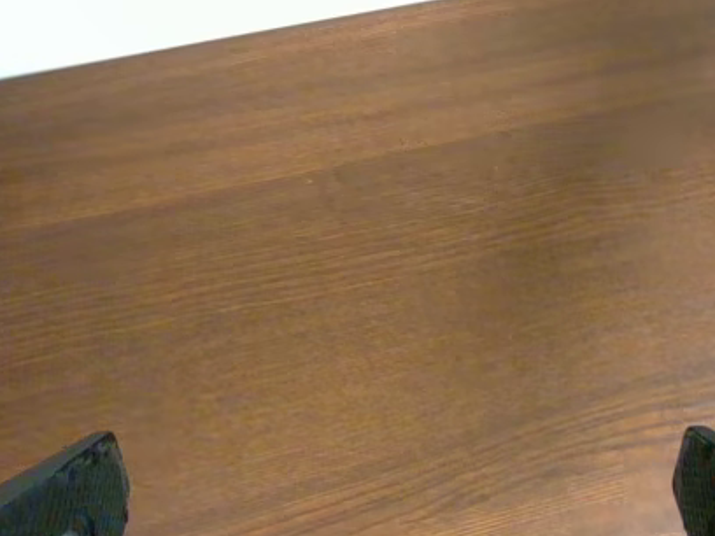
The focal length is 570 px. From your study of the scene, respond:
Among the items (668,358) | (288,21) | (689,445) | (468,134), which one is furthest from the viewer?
(288,21)

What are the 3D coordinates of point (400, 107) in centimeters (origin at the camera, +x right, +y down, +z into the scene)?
(3.8, -13.8, 48.8)

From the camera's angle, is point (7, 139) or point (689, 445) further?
point (7, 139)

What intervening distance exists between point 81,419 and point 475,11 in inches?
18.53

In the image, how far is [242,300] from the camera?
44.3cm

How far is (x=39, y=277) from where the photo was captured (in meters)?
0.458

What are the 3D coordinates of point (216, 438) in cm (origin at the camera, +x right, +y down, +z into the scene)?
(-9.8, 12.0, 41.2)

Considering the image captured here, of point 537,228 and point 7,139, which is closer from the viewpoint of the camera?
point 537,228

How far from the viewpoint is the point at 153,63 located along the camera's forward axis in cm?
51.4

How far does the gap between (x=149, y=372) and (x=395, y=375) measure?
179 millimetres

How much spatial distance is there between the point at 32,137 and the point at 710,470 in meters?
0.546

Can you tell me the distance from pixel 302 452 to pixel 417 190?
220mm

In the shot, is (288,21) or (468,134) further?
(288,21)

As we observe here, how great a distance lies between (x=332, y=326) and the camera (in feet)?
1.418

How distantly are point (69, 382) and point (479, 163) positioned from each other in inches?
14.01

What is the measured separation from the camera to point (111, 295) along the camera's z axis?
1.477 ft

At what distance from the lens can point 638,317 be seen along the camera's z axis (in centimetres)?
41.9

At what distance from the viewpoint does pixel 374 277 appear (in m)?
0.442

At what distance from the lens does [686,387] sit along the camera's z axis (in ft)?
1.316

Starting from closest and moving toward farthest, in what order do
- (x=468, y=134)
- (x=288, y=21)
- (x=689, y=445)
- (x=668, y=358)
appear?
1. (x=689, y=445)
2. (x=668, y=358)
3. (x=468, y=134)
4. (x=288, y=21)

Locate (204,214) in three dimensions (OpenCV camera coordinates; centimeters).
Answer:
(-12.1, -4.3, 46.7)

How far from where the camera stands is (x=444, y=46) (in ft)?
1.656

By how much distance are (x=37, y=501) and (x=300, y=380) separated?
1.141ft
